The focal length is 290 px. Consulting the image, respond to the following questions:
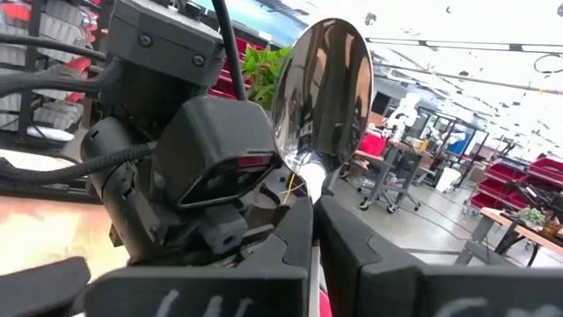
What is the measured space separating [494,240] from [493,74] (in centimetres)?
317.9

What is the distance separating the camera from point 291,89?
0.11 m

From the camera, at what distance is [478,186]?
4.61m

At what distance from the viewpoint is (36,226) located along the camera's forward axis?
17.14 inches

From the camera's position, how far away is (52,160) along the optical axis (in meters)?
0.60

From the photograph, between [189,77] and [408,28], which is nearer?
[189,77]

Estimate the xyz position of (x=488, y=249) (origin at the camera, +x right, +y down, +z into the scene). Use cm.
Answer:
(161.3, 69.9, 219.6)

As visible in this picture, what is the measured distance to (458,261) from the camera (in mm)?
2395

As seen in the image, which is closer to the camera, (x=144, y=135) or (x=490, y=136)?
(x=144, y=135)

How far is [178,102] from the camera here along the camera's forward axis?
0.557ft

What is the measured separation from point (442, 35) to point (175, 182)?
5.23 meters

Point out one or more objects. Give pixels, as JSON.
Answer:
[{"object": "spoon", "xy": [308, 184]}]

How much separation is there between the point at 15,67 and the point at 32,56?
0.14m

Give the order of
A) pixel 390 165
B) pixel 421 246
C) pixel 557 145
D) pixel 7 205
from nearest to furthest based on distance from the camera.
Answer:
pixel 7 205, pixel 421 246, pixel 390 165, pixel 557 145

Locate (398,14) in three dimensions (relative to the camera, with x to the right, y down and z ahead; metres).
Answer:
(1.885, -2.375, 4.569)

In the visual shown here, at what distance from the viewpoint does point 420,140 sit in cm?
363.1

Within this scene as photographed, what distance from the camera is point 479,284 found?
1.34 inches

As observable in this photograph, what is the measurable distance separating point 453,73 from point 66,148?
17.907 ft
